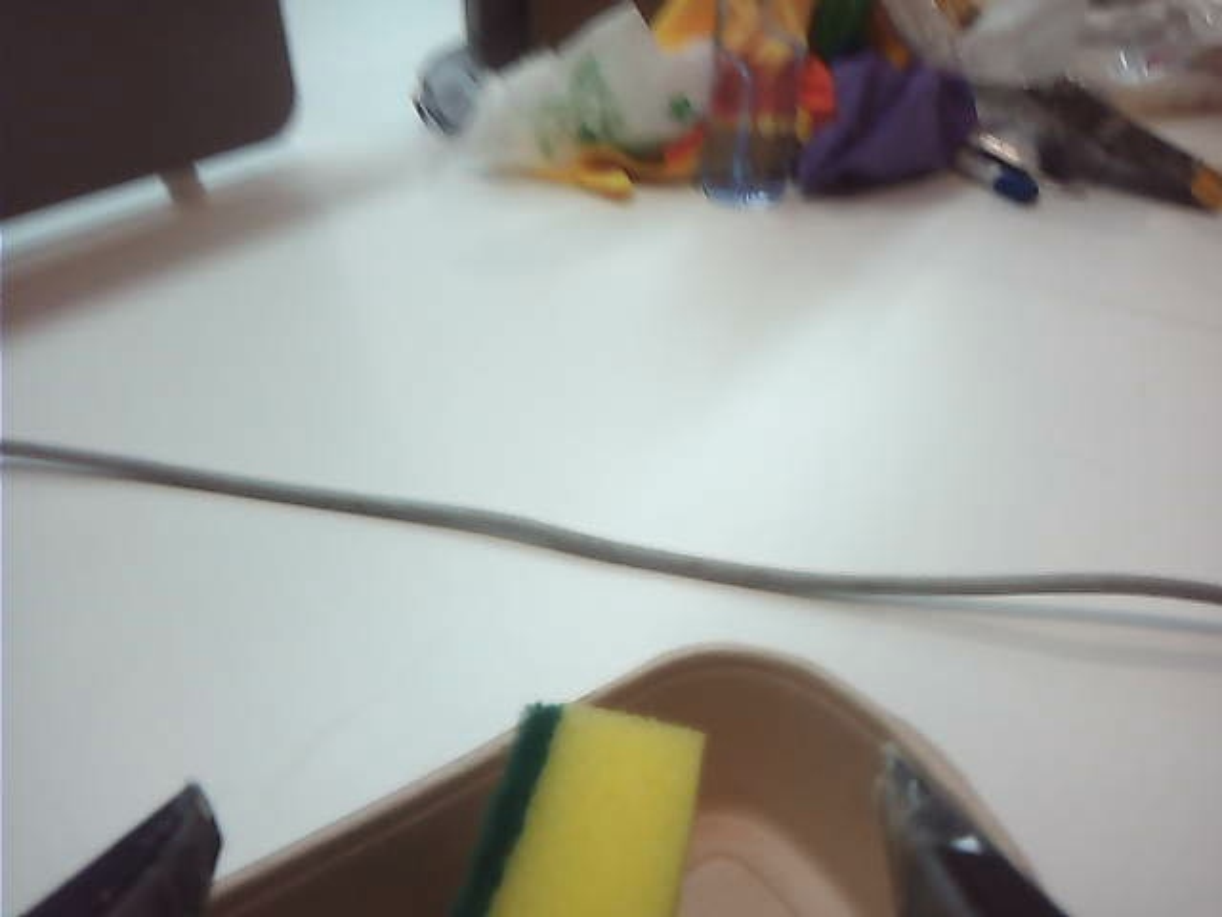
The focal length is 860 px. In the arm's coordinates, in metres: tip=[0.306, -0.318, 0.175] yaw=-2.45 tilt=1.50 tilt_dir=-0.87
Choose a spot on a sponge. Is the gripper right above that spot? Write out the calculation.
Sponge: pixel (587, 822)
Spot straight below the gripper: below the image
Offset right in the image: about 0.002 m
Offset up in the image: about 0.020 m
Image right, in the arm's axes = (cos(yaw), sin(yaw)) = (cos(-2.45), sin(-2.45)) = (-0.770, -0.638)
Image up, in the arm's axes = (-sin(yaw), cos(yaw)) = (0.638, -0.770)
Move = offset right * image right + offset up * image up = 0.002 * (-0.770, -0.638) + 0.020 * (0.638, -0.770) = (0.011, -0.017) m
Goal = tip + move = (0.306, -0.318) + (0.011, -0.017) = (0.317, -0.335) m
Length of the move = sqrt(0.011^2 + (-0.017)^2) = 0.02025 m
Lined up (within 0.02 m)? 0.02025 >= 0.02, so no
